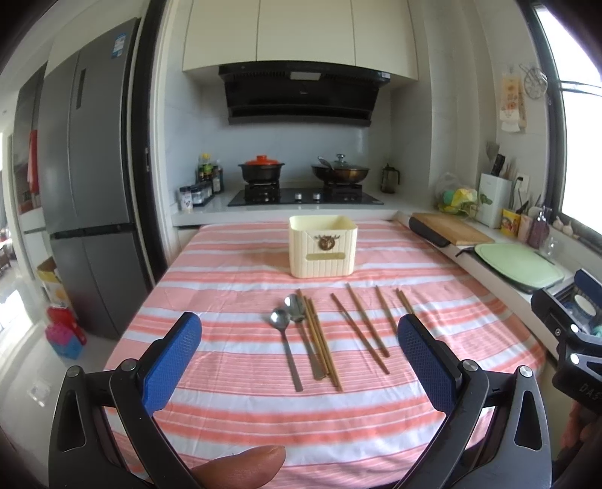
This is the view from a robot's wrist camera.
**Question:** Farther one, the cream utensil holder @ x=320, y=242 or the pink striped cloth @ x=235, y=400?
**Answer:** The cream utensil holder is further.

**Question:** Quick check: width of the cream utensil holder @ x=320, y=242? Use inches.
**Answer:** 6.3 inches wide.

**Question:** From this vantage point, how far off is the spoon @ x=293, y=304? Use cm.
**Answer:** The camera is 44.7 centimetres from the spoon @ x=293, y=304.

